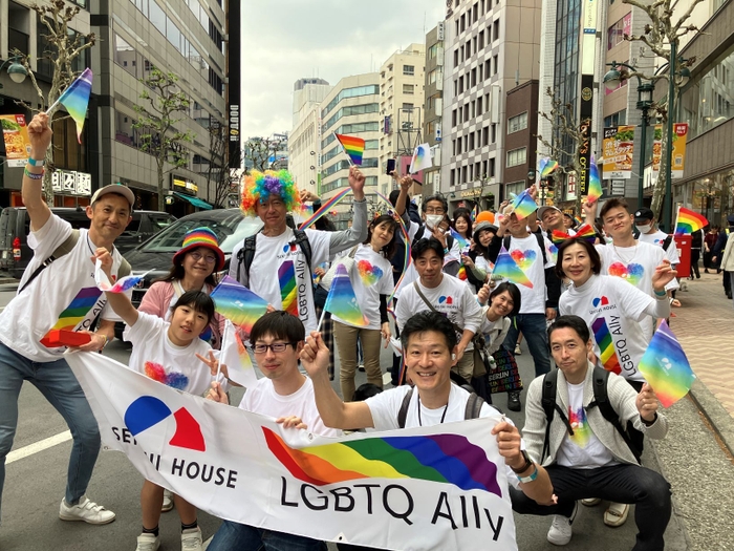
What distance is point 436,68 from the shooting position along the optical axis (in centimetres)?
6731

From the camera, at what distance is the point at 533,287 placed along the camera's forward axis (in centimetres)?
577

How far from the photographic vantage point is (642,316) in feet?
14.0

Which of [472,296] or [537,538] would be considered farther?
[472,296]

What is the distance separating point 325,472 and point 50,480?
2.46 meters

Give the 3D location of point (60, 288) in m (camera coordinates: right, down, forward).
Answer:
(-1.62, 0.07, 3.21)

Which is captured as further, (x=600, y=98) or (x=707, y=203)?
(x=600, y=98)

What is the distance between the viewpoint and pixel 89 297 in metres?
3.33

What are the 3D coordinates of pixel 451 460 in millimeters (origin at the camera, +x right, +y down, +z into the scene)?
(356, 778, 2562)

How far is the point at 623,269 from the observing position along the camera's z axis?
5152 millimetres

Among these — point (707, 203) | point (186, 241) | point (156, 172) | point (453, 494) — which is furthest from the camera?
point (156, 172)

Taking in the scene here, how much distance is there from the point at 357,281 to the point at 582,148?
2656 cm

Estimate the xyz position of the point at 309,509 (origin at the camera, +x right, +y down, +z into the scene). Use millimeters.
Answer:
(-255, 1042, 2709)

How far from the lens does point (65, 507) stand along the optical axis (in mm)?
3516

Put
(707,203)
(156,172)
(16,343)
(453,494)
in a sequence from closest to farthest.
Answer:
1. (453,494)
2. (16,343)
3. (707,203)
4. (156,172)

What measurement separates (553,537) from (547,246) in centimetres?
348

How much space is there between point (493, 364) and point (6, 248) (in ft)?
43.7

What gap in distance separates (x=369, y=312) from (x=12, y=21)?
83.7 feet

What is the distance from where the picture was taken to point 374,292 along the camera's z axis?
18.5ft

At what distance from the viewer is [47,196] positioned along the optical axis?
1962 centimetres

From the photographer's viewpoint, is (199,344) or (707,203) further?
(707,203)

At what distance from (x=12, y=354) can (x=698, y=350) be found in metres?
8.10

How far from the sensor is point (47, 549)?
321 centimetres
